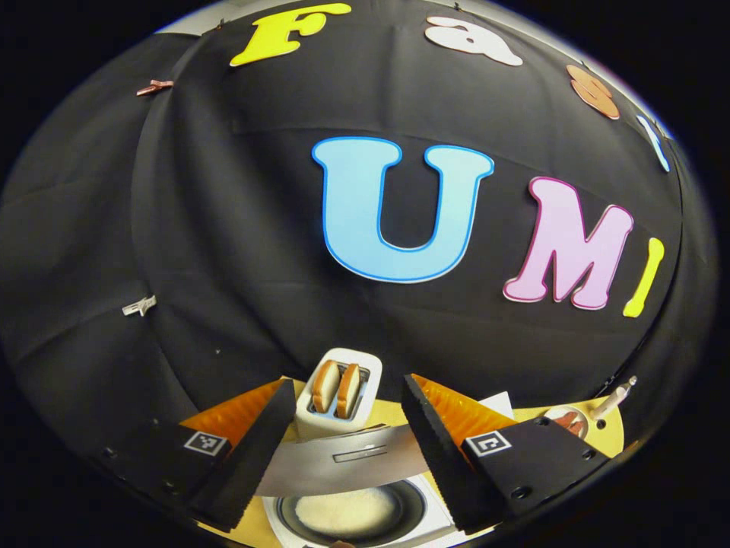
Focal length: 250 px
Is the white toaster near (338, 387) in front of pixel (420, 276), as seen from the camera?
yes
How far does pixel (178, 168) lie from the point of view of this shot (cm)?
approximately 41.7 cm
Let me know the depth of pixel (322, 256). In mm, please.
approximately 481 mm
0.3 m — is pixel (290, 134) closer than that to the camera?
no
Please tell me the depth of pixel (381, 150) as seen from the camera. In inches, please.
approximately 15.4 in
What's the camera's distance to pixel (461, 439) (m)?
approximately 0.077 m
